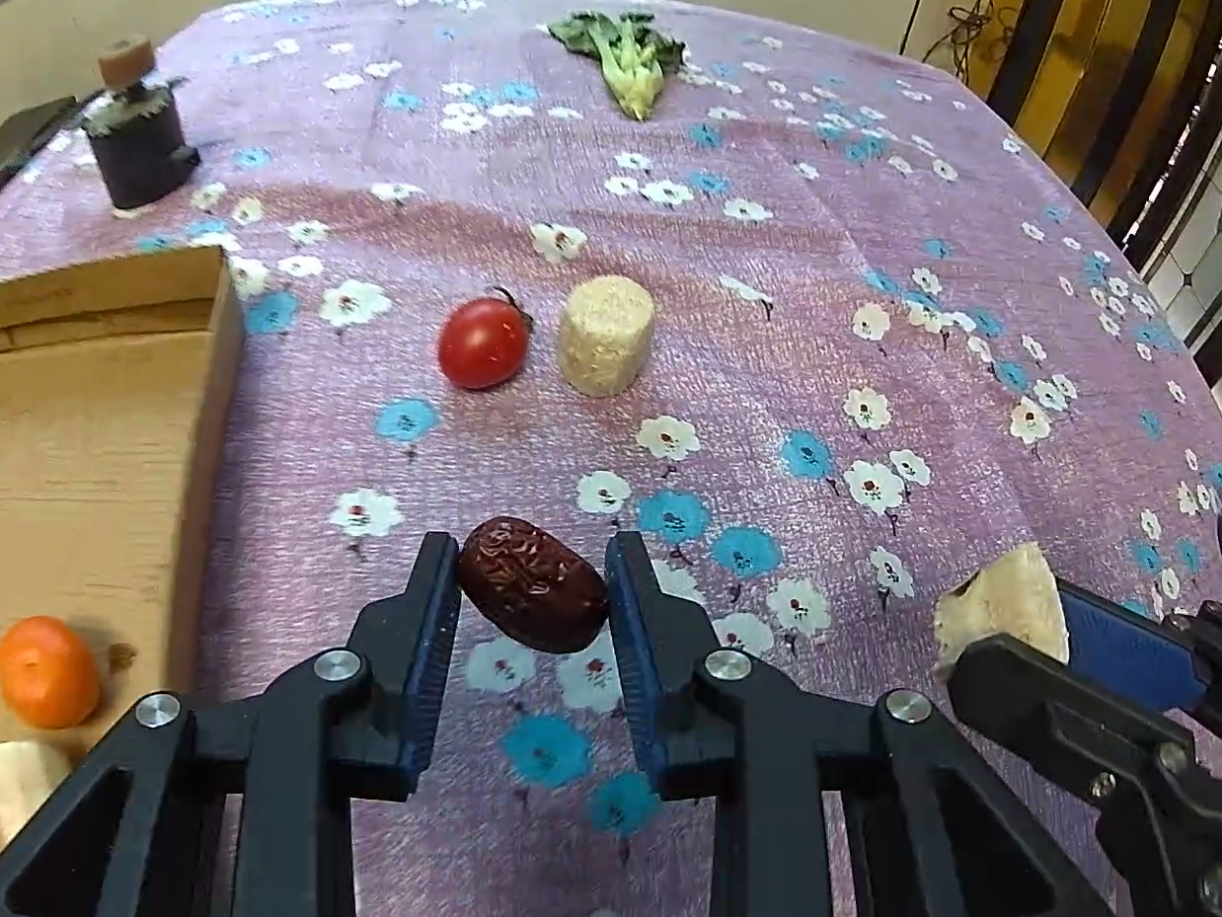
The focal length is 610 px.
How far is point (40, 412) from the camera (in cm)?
19.0
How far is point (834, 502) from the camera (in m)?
0.189
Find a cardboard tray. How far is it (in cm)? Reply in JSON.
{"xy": [31, 429], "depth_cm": 18.5}
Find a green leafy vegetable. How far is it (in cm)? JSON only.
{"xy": [635, 55], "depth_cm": 37.4}
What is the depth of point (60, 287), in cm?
19.5
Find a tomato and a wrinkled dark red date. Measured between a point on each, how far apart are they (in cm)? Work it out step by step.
Tomato: at (481, 337), depth ≈ 20.0 cm
Wrinkled dark red date: at (524, 581), depth ≈ 10.8 cm
Difference across the image ≈ 5.5 cm
Depth difference = 20.0 − 10.8 = 9.2 cm
Total distance = √(difference across the image² + depth difference²) = √(5.5² + 9.2²) = 10.7 cm
